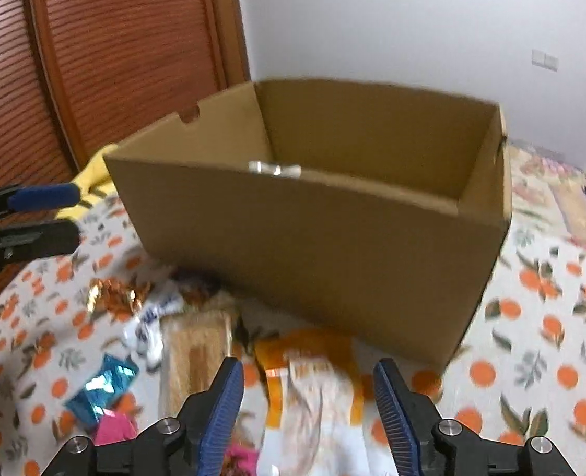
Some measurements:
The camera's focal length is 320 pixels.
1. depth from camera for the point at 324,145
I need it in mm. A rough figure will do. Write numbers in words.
Three hundred ninety-nine millimetres.
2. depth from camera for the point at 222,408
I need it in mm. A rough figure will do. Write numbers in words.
Eighty-seven millimetres.
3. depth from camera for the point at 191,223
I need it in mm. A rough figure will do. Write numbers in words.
Two hundred twenty-eight millimetres.
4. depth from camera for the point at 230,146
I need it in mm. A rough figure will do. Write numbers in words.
Three hundred eighty-four millimetres.
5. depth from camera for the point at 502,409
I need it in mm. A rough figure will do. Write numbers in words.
One hundred fifty-two millimetres.
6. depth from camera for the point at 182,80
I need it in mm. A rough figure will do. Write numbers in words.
One thousand thirty-nine millimetres.
